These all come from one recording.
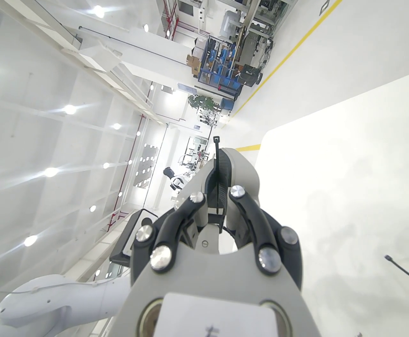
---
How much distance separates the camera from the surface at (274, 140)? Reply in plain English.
About 1.8 ft from the camera.

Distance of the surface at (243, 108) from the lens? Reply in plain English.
The depth is 13.1 ft.

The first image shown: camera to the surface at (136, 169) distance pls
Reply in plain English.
Looks like 22.0 ft.

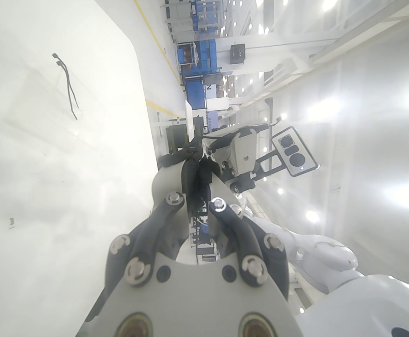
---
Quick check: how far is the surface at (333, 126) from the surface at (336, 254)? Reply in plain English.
Somewhere around 14.8 ft.

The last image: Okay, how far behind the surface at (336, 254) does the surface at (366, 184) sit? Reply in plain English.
The surface at (366, 184) is 9.1 ft farther back.

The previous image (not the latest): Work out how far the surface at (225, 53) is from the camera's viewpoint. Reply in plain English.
Somewhere near 13.8 ft.

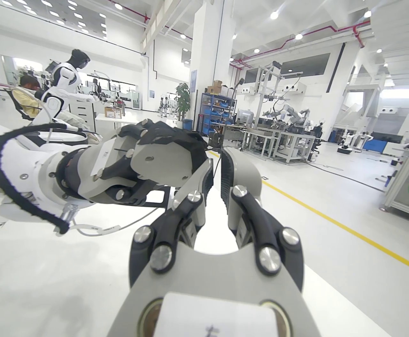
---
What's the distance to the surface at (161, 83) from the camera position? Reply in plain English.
The depth is 20.8 ft.

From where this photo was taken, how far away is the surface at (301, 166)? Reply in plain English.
Estimated at 12.1 ft.

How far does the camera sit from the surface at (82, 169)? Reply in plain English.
The camera is 0.4 ft from the surface at (82, 169).

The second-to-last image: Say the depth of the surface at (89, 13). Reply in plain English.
Somewhere near 1.1 ft.

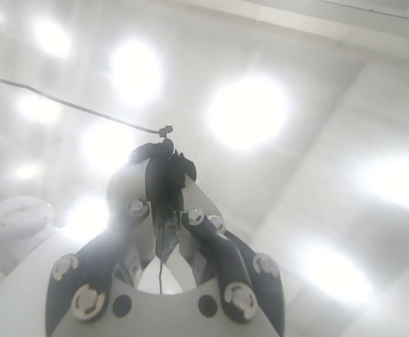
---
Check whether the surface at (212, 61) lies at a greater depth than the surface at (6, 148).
No.

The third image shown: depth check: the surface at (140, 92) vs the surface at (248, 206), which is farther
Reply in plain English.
It's the surface at (140, 92).

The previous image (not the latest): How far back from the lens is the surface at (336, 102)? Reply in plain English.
It's 17.1 ft away.

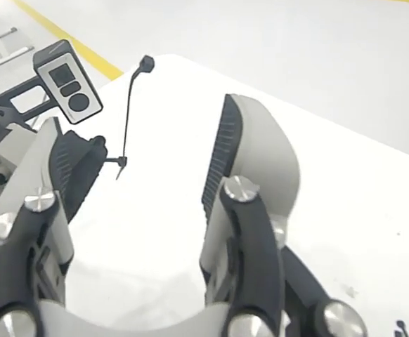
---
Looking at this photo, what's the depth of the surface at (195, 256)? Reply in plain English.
Approximately 1.2 ft.

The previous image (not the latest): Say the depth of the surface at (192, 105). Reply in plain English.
7.1 ft.

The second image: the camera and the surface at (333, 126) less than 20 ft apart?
Yes.

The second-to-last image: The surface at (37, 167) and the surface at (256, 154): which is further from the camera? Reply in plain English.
The more distant is the surface at (37, 167).

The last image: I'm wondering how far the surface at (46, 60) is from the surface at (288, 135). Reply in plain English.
Roughly 1.1 ft in a straight line.

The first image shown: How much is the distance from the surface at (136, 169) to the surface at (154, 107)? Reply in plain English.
Looks like 10.3 ft.

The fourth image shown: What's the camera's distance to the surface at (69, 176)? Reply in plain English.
Close to 8.8 ft.

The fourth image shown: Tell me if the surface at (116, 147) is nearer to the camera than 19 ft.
Yes.

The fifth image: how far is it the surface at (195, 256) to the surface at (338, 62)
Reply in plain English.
Roughly 5.1 ft.

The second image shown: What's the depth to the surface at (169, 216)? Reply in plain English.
Depth: 0.3 ft.

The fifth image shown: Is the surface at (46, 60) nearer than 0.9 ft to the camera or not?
Yes.

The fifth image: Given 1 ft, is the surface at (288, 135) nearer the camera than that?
No.

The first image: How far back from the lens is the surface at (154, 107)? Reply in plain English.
That's 23.2 ft.

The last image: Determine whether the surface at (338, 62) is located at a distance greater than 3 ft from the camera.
Yes.

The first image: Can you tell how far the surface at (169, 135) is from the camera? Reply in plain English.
It's 23.4 ft away.

